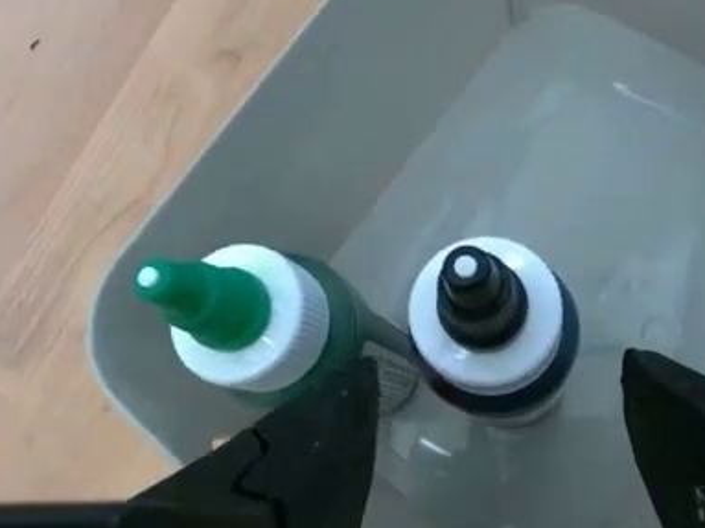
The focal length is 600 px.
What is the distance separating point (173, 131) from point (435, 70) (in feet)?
0.370

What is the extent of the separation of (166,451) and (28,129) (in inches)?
8.09

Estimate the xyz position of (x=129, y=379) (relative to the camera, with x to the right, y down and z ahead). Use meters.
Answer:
(-0.047, 0.025, 0.137)

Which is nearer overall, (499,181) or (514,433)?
(514,433)

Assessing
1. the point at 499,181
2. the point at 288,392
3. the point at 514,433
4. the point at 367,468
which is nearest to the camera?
the point at 367,468

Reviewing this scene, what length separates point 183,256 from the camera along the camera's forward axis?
5.88 inches

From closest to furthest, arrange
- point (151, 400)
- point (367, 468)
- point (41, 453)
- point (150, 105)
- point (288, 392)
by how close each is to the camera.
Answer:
point (367, 468) → point (288, 392) → point (151, 400) → point (41, 453) → point (150, 105)

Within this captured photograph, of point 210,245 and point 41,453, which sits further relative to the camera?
point 41,453

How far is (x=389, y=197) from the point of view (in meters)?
0.213

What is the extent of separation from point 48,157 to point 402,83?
0.164 metres

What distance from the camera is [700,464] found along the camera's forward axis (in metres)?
0.074

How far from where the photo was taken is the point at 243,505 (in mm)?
58

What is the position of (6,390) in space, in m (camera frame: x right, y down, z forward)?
(-0.130, 0.048, 0.247)

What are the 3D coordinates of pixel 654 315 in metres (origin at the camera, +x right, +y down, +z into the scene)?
(0.094, 0.016, 0.175)

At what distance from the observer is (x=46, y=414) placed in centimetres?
23.8

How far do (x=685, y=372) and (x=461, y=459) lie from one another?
10.7cm

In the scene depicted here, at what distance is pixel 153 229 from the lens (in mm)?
141

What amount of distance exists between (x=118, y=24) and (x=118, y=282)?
186 mm

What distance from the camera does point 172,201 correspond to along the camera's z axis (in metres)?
0.142

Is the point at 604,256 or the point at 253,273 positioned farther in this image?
the point at 604,256

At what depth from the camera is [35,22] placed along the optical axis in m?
0.295

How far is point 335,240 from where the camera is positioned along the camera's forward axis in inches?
8.20

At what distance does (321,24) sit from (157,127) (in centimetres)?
12.9
